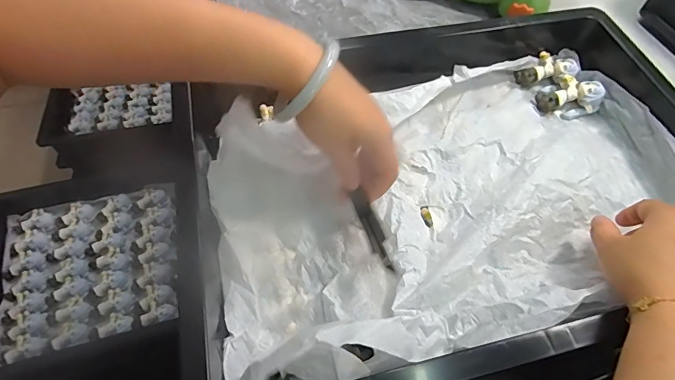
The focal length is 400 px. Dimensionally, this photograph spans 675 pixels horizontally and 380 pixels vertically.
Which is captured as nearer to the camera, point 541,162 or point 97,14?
point 97,14

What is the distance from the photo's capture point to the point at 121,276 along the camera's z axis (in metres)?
0.660

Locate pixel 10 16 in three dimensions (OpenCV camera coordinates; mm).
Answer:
(-179, -95, 220)

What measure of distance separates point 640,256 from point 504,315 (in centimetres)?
9.1

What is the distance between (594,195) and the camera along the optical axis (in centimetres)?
35.1

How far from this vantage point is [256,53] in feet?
0.833

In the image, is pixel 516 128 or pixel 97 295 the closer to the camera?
pixel 516 128

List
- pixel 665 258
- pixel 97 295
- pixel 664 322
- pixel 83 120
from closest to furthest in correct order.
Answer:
pixel 664 322 < pixel 665 258 < pixel 97 295 < pixel 83 120

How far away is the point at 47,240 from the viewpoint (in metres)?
0.695

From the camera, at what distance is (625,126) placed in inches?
15.56

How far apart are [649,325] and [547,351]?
2.13 inches

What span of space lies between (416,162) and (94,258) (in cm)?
59.8

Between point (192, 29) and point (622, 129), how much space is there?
1.336 ft

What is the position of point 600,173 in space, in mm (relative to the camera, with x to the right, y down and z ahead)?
(238, -15, 364)

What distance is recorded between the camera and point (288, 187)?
0.362m

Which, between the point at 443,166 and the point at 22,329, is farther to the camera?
the point at 22,329

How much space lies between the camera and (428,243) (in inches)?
13.00

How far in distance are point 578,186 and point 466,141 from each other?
10.3 cm

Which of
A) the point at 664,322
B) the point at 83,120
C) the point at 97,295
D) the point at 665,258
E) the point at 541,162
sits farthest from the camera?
the point at 83,120

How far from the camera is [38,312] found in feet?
2.053

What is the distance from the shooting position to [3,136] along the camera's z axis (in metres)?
1.374

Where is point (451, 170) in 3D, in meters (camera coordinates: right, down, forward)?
(0.106, -0.018, 0.374)

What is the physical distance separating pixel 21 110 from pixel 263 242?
1571 mm
